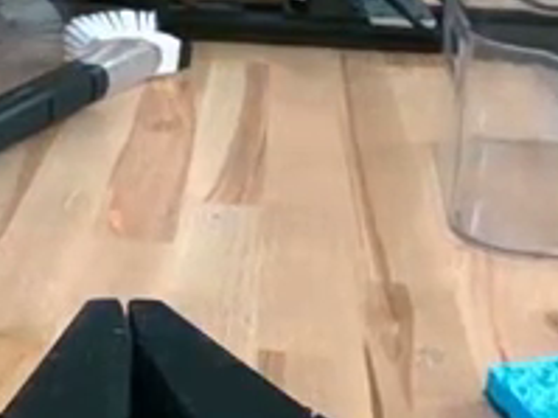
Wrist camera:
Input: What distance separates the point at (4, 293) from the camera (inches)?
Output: Approximately 15.9 in.
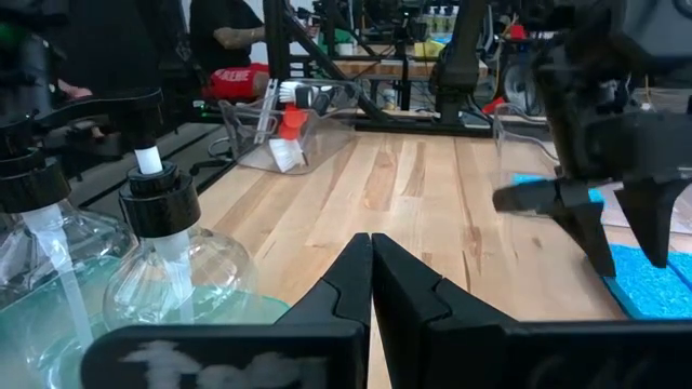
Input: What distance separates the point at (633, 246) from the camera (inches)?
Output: Approximately 14.2 in.
